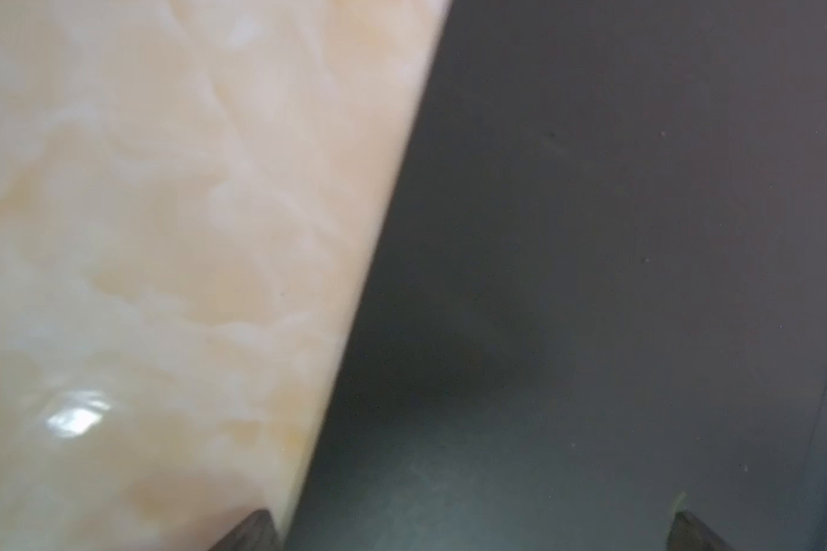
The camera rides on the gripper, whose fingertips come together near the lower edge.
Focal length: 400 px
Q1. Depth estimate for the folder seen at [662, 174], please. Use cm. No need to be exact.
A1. That's 13 cm.

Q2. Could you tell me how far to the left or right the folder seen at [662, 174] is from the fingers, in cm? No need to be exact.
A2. It comes to 7 cm to the right.

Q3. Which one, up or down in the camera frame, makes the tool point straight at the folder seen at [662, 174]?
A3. I'd say up.

